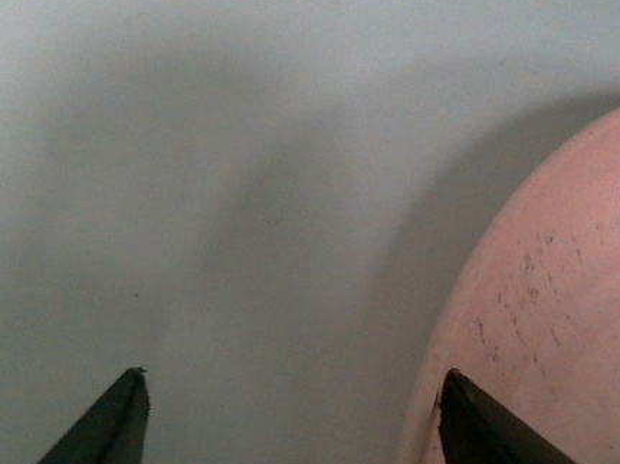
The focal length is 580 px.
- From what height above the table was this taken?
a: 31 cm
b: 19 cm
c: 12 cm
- c
